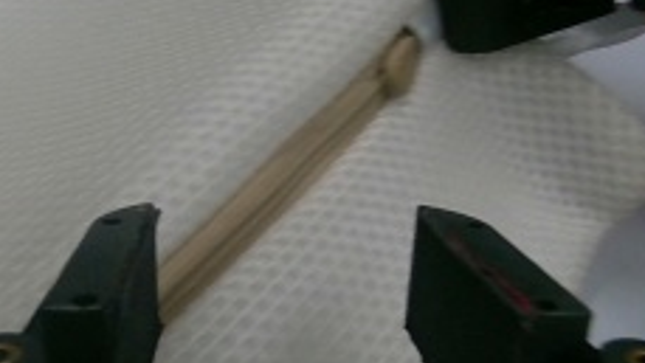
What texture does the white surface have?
Small raised, dimple-like bumps
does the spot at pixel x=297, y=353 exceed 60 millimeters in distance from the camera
Yes.
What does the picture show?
A blurry close-up of a tan, strap-like strip lying diagonally across a white textured surface, with dark gripper fingers at the edges.
